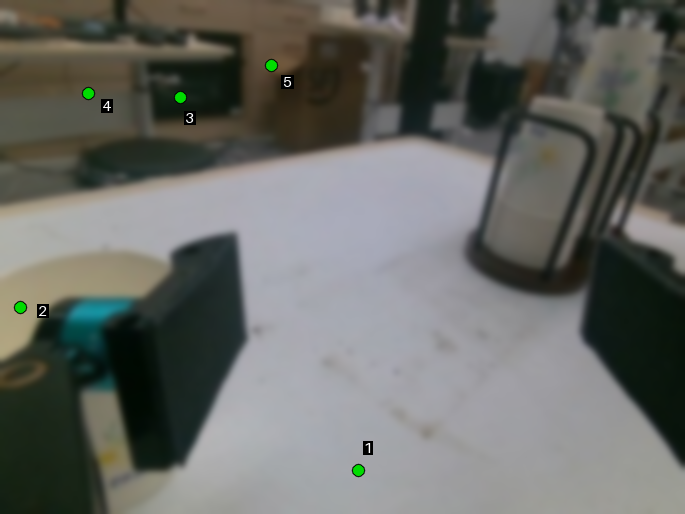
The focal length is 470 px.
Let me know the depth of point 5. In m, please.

2.67 meters.

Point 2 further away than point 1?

Nope.

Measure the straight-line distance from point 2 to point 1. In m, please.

0.15 meters.

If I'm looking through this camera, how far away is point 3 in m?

2.60 meters.

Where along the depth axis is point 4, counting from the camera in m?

1.84 meters.

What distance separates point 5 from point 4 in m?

1.11 meters.

